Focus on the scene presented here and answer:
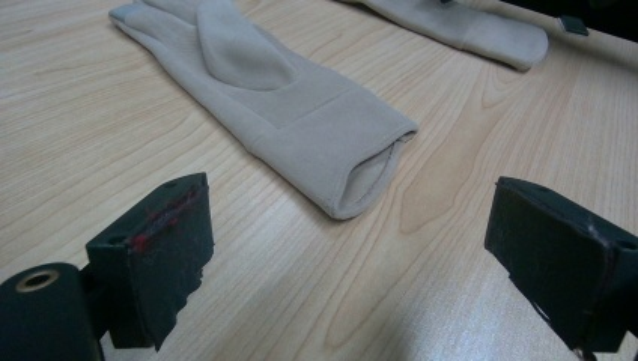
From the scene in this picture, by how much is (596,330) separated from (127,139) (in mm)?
190

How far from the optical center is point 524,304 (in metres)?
0.126

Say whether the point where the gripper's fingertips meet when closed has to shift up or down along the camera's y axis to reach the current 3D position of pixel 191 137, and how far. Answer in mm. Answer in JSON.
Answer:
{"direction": "up", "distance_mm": 30}

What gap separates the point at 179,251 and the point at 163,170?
9.1cm

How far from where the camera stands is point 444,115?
0.209 m

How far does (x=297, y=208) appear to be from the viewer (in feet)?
0.483

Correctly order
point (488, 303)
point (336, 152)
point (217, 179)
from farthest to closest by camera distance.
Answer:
point (336, 152) → point (217, 179) → point (488, 303)

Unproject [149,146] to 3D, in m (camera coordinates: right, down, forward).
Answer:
(-0.085, -0.017, 0.164)

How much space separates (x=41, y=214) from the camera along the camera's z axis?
0.432 feet

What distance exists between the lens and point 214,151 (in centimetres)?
16.6

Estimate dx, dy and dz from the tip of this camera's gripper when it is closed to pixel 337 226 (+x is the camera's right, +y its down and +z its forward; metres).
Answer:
(-0.001, 0.012, 0.029)

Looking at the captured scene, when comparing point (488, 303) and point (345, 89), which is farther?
point (345, 89)

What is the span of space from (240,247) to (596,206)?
179mm

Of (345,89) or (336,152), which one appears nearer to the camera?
(336,152)

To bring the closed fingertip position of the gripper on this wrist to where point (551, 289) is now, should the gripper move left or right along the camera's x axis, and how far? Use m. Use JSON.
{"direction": "right", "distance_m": 0.042}

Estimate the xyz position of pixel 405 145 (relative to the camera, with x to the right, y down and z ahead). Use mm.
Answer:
(49, -20, 185)

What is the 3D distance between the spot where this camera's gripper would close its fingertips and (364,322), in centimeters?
4.3

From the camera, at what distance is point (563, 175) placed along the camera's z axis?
0.181 meters

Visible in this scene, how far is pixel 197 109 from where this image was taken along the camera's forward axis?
7.39 inches

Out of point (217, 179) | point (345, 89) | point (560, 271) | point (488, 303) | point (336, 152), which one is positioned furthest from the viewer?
point (345, 89)

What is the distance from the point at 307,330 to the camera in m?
0.112

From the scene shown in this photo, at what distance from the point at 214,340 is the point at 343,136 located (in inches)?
4.74

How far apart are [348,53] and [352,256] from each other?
0.576 ft

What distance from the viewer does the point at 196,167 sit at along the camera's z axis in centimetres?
15.8

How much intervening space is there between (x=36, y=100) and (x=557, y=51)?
0.396 meters

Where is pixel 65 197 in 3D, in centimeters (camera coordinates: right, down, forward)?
(-10.8, 0.7, 13.8)

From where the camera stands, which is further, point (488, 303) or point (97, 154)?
point (97, 154)
